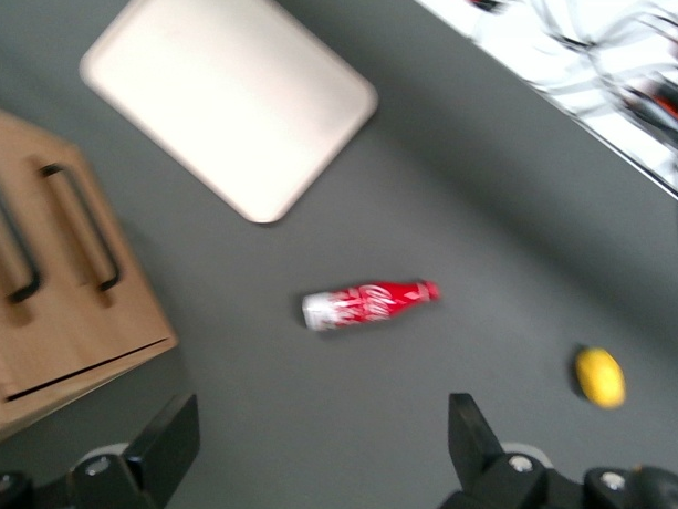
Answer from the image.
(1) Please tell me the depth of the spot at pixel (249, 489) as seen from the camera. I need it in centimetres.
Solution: 64.1 cm
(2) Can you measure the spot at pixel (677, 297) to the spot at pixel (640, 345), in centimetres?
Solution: 9.4 cm
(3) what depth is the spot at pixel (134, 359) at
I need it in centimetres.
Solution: 52.4 cm
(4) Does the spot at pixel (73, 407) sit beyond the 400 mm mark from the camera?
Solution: yes
